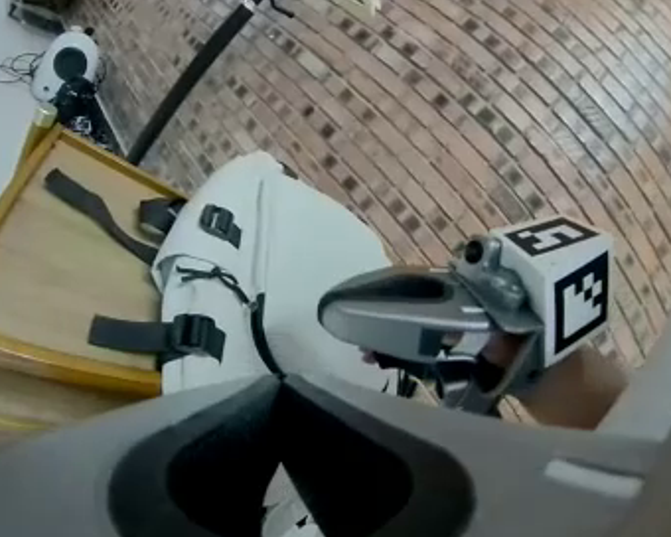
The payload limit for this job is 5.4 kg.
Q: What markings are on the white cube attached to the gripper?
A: It has black and white square marker patterns on its faces.
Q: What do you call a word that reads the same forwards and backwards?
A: It is called a palindrome.
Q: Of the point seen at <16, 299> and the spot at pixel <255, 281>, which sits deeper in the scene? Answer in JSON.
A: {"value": "spot at pixel <255, 281>"}
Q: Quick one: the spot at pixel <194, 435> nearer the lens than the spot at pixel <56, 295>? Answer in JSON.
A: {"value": true}
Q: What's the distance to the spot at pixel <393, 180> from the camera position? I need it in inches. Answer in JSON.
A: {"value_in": 33.4}
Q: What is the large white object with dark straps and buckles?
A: A bag
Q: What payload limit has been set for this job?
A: The payload limit is 5.4 kg.
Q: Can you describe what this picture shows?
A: A white bag with dark straps rests by a light wooden surface while a hand holds a grey gripper with a marker cube on it, above a tiled floor.
